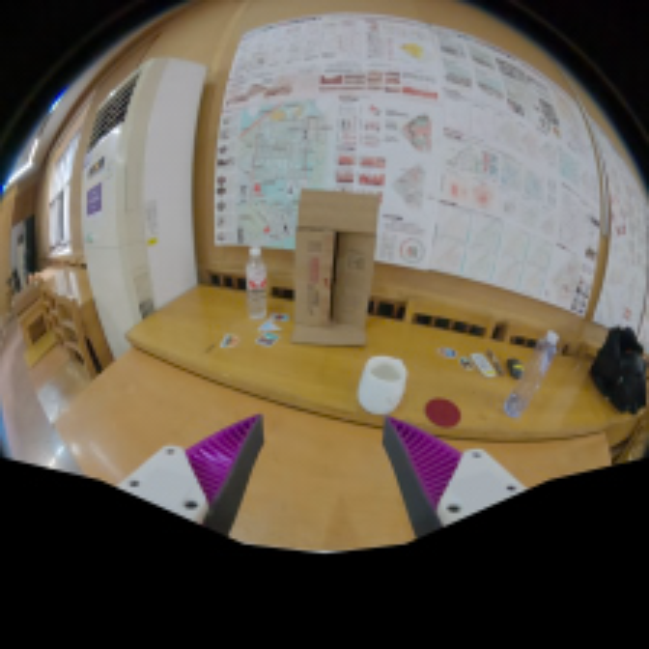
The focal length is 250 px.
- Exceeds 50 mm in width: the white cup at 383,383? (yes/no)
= Yes.
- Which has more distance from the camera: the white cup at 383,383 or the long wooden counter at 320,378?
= long wooden counter
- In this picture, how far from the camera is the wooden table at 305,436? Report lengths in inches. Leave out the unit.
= 19.4
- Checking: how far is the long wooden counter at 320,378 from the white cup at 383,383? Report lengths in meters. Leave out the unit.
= 0.187
